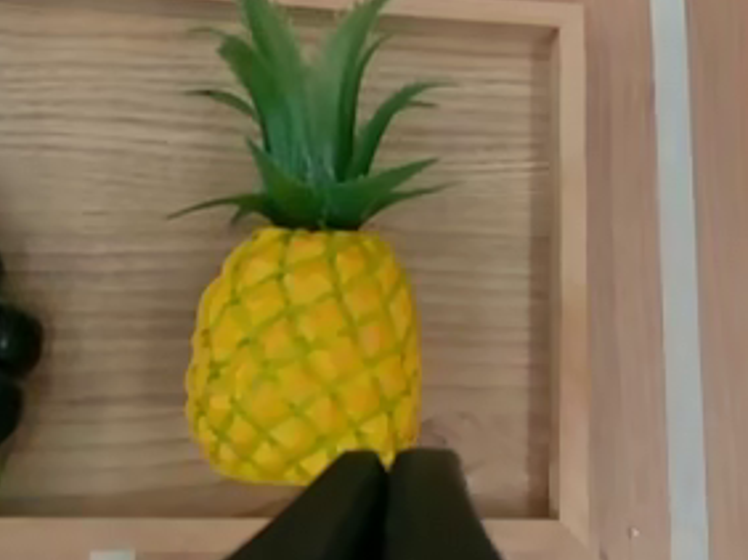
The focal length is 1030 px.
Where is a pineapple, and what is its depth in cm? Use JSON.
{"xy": [303, 370], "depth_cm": 24.2}
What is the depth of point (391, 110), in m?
0.273
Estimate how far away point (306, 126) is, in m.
0.266
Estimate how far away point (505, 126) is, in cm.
32.4
